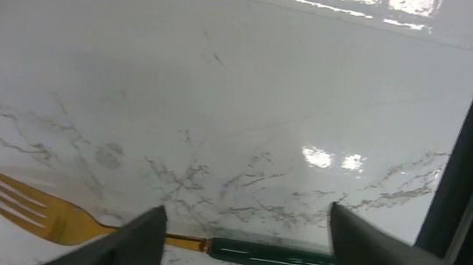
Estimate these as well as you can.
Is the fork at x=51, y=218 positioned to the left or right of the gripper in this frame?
left

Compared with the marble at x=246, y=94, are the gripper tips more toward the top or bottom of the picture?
Bottom.

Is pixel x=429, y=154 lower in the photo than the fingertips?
No.

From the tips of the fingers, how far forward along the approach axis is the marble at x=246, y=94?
Approx. 4.6 centimeters.

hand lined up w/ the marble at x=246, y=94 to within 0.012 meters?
No.

